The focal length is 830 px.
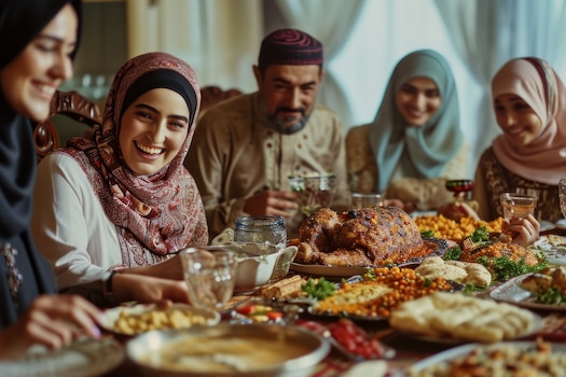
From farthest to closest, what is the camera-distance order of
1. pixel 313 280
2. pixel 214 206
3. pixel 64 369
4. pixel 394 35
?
pixel 394 35
pixel 214 206
pixel 313 280
pixel 64 369

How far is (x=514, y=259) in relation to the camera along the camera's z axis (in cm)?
253

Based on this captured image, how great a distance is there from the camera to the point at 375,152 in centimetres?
519

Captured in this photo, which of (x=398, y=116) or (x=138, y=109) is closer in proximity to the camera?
(x=138, y=109)

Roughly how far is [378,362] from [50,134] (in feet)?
7.93

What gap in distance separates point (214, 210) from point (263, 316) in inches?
99.4

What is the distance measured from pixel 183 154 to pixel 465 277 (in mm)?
1098

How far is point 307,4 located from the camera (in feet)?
21.4

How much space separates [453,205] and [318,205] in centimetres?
64

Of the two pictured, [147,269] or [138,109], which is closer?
[147,269]

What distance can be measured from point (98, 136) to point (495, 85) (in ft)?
8.28

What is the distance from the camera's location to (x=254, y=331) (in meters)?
1.66

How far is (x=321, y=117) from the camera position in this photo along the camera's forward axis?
16.6 ft

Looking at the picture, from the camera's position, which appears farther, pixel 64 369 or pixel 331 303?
pixel 331 303

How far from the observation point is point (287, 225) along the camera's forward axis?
4.32 m

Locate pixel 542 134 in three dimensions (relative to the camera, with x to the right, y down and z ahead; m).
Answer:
(1.36, -0.29, 4.31)

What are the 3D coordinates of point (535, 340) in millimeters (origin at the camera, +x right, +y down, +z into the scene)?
(530, 321, 1727)

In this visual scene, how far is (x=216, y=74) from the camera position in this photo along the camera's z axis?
267 inches

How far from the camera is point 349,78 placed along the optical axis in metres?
6.49

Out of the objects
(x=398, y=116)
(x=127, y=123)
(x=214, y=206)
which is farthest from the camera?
(x=398, y=116)

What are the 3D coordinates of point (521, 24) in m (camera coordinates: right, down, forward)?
(1.66, -1.14, 5.74)

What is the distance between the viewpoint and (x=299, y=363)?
4.59ft

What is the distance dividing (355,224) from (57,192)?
92 cm
